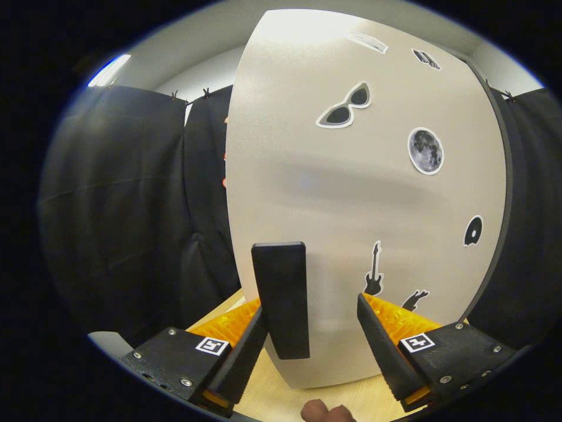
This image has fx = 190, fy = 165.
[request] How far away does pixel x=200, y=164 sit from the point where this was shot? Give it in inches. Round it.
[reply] About 37 inches from the camera.
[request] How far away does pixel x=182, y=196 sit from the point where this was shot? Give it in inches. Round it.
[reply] About 37 inches from the camera.
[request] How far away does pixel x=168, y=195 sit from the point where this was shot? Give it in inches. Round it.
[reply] About 34 inches from the camera.
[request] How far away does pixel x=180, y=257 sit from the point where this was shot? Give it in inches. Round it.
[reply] About 35 inches from the camera.
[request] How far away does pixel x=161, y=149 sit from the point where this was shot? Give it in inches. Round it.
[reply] About 32 inches from the camera.
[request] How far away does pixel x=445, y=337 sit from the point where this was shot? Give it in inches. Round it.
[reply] About 2 inches from the camera.
